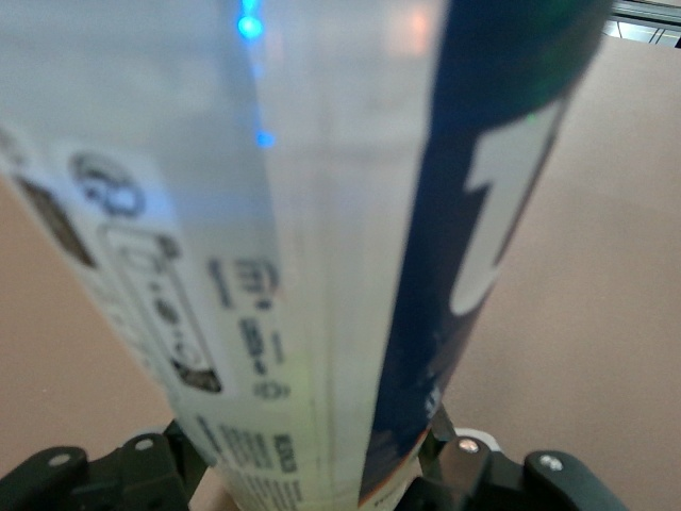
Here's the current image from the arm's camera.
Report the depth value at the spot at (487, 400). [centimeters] 22.8 cm
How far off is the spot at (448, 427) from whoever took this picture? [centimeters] 12.5 cm
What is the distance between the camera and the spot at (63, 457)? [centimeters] 10.4 cm
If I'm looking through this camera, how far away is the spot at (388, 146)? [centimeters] 5.7 cm
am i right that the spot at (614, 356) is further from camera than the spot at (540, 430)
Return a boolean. true
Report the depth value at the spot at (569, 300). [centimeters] 29.2 cm
